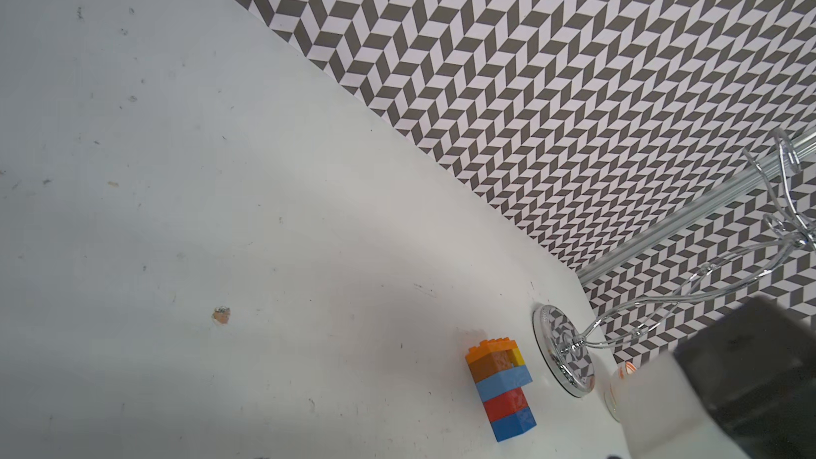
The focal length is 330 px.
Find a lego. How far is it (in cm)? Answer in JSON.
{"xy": [517, 423], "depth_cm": 32.7}
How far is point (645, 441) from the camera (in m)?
0.079
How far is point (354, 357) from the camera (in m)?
0.264
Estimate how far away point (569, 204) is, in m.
0.732
